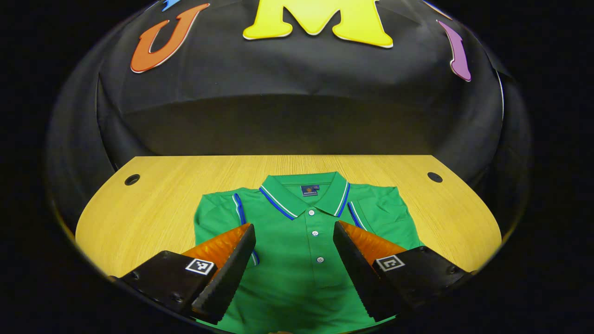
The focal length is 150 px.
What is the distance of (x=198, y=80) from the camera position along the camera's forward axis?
0.207m

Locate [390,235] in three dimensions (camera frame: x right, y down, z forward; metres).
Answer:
(0.159, 0.125, 0.189)

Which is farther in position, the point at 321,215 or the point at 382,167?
the point at 382,167

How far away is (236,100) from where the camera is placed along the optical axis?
253mm

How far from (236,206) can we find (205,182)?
0.121m

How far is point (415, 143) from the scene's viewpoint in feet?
1.147

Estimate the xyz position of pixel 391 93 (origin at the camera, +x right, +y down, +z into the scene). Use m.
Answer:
(0.219, -0.197, 0.245)

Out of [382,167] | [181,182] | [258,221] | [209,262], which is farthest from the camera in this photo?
[382,167]

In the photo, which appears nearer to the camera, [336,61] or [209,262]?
[209,262]

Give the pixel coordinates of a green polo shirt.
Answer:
[297, 264]

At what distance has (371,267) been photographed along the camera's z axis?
0.198 ft

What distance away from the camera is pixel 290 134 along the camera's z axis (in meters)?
0.322

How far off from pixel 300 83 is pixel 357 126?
0.170 meters

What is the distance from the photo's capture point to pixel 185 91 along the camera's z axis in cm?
21.4

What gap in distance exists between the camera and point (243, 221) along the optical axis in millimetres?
204

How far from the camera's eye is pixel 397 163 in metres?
0.379

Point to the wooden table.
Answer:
(153, 208)

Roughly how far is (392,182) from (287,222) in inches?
10.88

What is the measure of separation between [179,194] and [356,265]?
334mm
